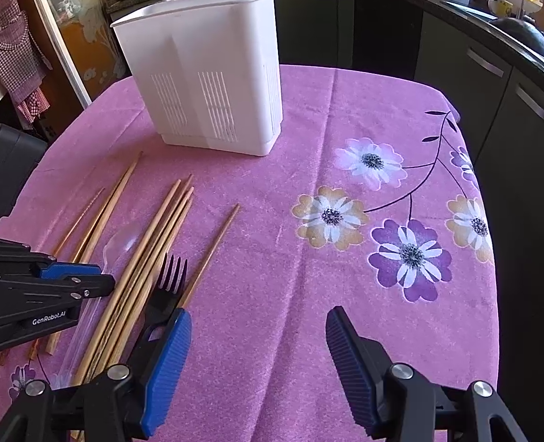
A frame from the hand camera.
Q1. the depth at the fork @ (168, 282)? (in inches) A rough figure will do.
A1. I'd estimate 8 inches.

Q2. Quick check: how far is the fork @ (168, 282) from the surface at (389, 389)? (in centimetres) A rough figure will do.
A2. Straight line: 18 centimetres.

